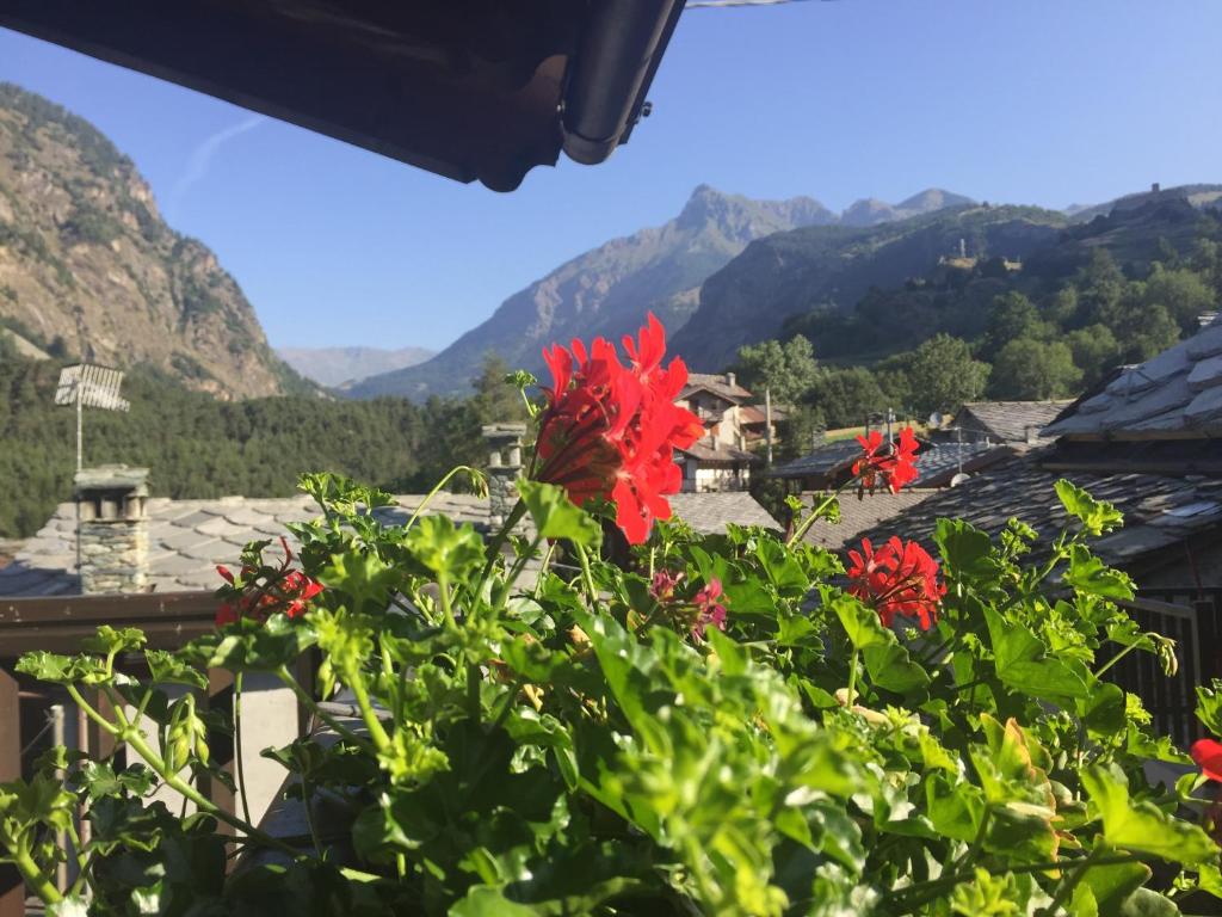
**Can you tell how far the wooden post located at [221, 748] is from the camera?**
2.34 m

